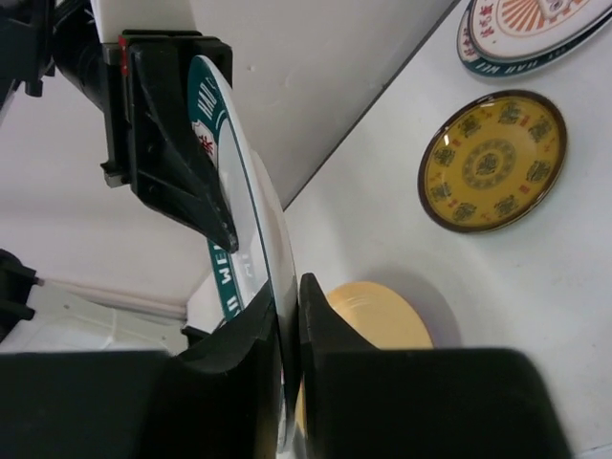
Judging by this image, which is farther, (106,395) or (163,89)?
(163,89)

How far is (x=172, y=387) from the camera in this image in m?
0.032

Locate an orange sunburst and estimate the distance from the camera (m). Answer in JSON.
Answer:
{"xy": [535, 28], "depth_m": 0.383}

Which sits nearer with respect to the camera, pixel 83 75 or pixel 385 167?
pixel 83 75

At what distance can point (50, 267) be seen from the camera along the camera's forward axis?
2.363ft

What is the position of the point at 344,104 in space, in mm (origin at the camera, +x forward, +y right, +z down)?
(655, 64, -221)

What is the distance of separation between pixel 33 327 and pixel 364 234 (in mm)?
381

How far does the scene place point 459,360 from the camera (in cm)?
3.3

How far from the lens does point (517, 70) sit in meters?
0.380

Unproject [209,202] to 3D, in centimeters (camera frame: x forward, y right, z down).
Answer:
(22.3, -5.8, -1.8)

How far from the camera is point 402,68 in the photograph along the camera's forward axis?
1.923 feet

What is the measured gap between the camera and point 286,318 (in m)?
0.099

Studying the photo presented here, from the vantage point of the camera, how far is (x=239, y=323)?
0.093m

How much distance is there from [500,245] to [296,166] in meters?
0.440

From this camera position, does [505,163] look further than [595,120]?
Yes

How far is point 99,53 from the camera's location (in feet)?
0.820

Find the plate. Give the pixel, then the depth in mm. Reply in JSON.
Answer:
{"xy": [244, 219], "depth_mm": 212}

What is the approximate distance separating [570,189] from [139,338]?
18.75 inches

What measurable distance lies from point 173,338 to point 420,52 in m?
0.515
